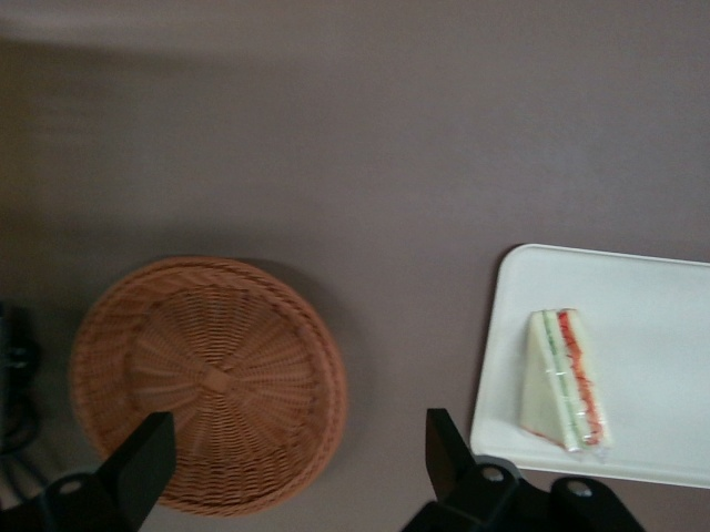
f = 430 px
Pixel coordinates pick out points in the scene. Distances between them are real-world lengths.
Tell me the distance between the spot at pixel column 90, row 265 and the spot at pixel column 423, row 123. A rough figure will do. 0.40 metres
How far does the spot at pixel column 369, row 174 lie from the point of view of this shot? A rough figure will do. 0.45 metres
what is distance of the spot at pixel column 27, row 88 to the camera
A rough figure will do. 0.45 metres
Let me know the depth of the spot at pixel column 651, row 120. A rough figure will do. 0.44 metres
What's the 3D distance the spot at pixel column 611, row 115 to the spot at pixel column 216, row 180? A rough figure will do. 0.42 metres
